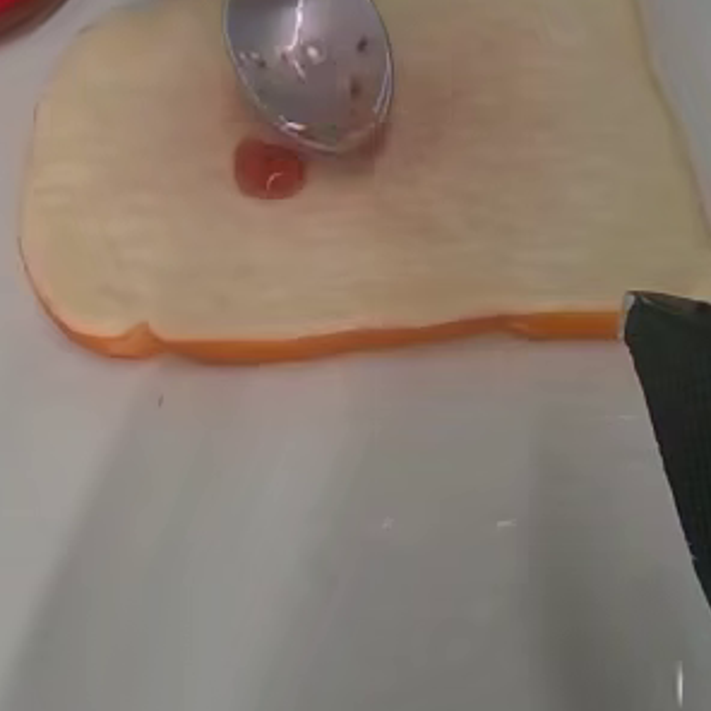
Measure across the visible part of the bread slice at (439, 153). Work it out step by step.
Real span ≈ 13.1 cm
Opposite edges: (23, 235), (667, 109)
Span in pixels = √((667 − 23)² + (235 − 109)²) = 656 px
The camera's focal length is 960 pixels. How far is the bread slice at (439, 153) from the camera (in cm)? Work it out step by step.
Distance from the camera = focal length × real span / span in pixels = 960 × 13.1 / 656 = 19.2 cm
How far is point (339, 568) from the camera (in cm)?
15.5
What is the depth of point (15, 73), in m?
0.252
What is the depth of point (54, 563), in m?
0.168
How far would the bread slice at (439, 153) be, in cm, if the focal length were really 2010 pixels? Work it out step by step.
Distance from the camera = focal length × real span / span in pixels = 2010 × 13.1 / 656 = 40.1 cm
